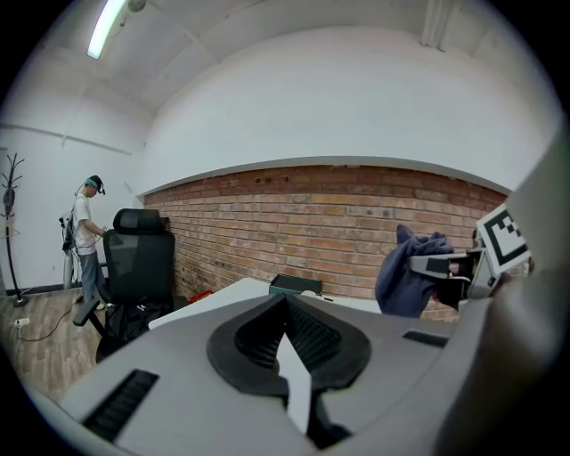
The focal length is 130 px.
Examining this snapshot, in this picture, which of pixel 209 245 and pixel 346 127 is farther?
pixel 209 245

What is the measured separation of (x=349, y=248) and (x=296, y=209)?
350 mm

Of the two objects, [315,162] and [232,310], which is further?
[315,162]

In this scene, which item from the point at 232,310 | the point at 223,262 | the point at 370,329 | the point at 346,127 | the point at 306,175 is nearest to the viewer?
the point at 370,329

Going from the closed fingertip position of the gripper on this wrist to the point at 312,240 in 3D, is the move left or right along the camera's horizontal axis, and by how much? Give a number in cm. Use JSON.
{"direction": "right", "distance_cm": 13.8}

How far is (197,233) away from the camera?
3.376 ft

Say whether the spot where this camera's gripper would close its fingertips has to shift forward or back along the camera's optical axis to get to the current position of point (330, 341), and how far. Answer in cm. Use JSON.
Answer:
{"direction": "back", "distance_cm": 5.3}

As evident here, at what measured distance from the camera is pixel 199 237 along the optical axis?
1015 mm

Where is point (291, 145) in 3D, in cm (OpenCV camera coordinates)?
(3.4, -40.2, 59.6)

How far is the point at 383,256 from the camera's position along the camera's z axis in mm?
576

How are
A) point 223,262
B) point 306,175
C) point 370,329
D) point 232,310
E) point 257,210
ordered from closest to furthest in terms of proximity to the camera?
point 370,329
point 232,310
point 306,175
point 257,210
point 223,262

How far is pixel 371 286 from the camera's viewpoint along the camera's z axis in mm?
589

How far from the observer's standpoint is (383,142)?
45.2 cm

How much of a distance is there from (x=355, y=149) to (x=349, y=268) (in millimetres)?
569

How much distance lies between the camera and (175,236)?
1.166 meters

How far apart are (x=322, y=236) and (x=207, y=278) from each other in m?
0.954

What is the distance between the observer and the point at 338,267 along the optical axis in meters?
0.652

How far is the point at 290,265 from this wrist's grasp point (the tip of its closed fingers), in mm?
652

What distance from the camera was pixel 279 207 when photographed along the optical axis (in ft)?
2.533

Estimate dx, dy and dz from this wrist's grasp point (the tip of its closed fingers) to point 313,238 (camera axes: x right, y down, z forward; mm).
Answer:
(143, 2, 592)

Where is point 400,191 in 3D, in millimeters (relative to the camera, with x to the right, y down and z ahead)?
(587, -187, 547)

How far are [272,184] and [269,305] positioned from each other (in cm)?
77.4

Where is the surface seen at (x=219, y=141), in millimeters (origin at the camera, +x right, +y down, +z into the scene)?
(-442, -590, 769)

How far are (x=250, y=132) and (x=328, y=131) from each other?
442 mm

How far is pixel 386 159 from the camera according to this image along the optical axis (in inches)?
18.69

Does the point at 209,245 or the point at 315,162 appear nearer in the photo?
the point at 315,162

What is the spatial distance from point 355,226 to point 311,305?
641 mm
